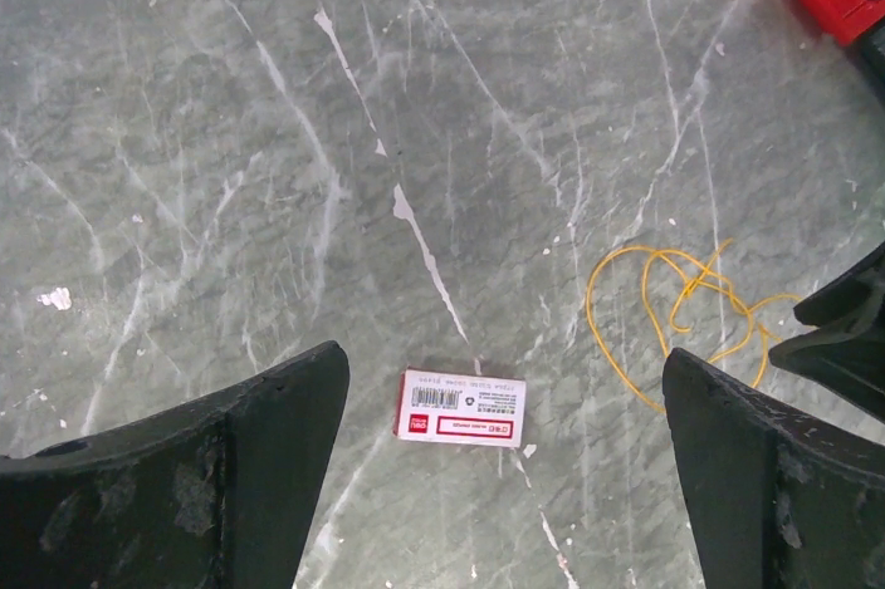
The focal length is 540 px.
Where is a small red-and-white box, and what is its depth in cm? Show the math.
Position in the image: (461, 410)
Opposite edges: (399, 403), (524, 416)
Apparent size = sqrt((524 - 399)^2 + (416 - 403)^2) = 126 px
True size ≈ 7.0 cm
Depth = focal length * true size / apparent size = 540 * 7.0 / 126 = 30.0 cm
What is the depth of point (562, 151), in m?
0.354
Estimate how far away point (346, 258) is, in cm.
31.0
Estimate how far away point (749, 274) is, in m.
0.382
